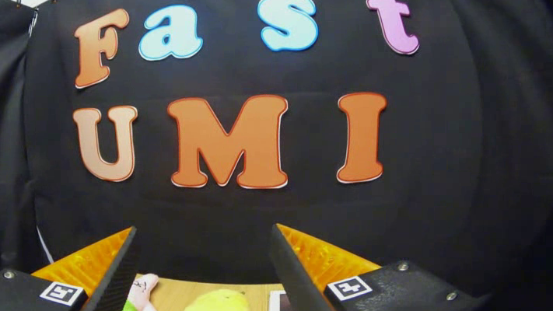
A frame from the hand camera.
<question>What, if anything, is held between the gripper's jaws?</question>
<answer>Nothing</answer>
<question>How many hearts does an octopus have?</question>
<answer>An octopus has three hearts.</answer>
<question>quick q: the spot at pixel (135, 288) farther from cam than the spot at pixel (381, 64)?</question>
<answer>No</answer>
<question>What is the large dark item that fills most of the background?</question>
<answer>It is a black cloth backdrop.</answer>
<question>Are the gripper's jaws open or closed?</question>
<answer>Open</answer>
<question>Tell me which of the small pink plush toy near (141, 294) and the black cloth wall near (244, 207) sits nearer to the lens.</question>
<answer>The small pink plush toy</answer>
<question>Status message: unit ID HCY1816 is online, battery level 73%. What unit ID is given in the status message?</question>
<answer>HCY1816</answer>
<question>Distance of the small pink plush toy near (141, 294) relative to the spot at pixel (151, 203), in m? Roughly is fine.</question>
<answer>0.40 metres</answer>
